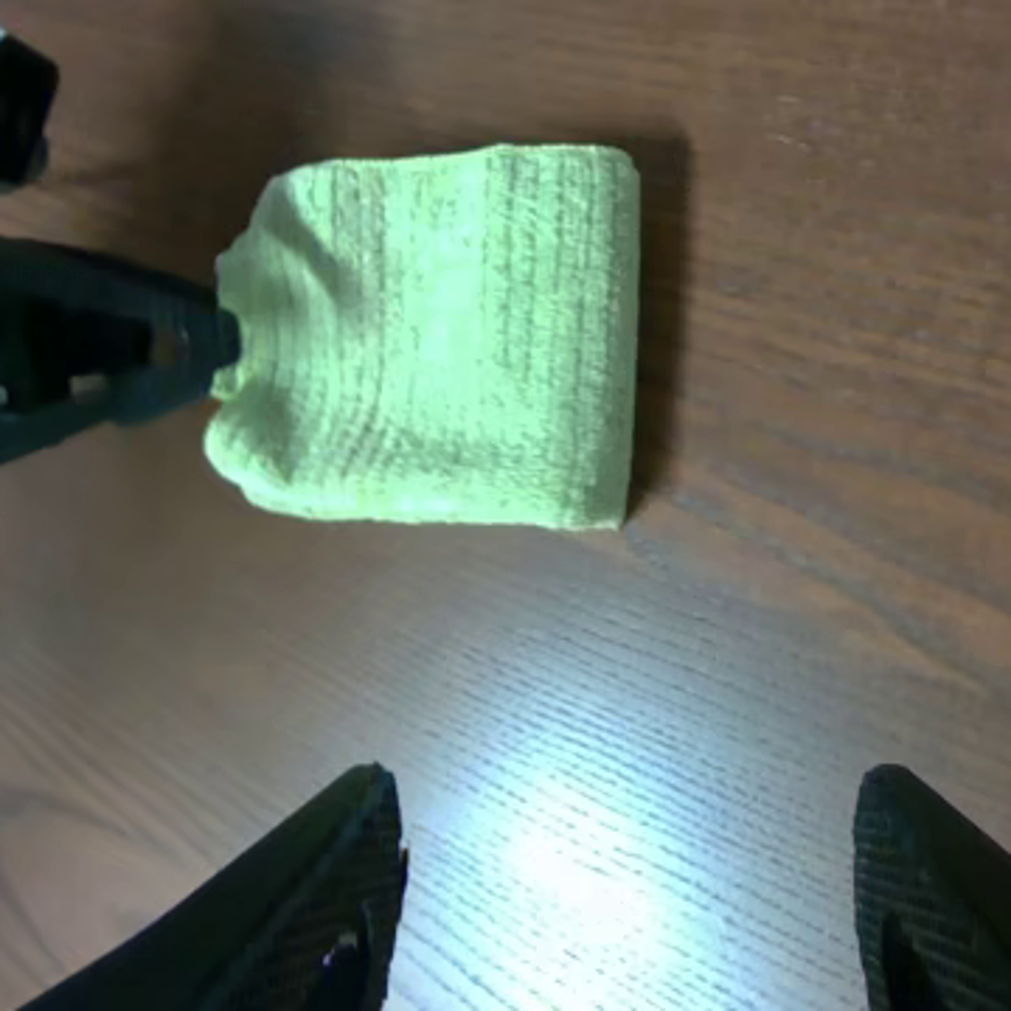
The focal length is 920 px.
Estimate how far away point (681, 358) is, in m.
0.291
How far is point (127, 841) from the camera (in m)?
0.373
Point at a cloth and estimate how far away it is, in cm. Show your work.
Position in the image: (431, 276)
Opposite edges: (416, 521), (429, 159)
Span in pixels = sqrt((429 - 416)^2 + (521 - 159)^2) = 362 px
Actual span ≈ 11.3 cm
Distance from the camera = focal length * actual span / span in pixels = 920 * 11.3 / 362 = 28.7 cm
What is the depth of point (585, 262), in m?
0.267
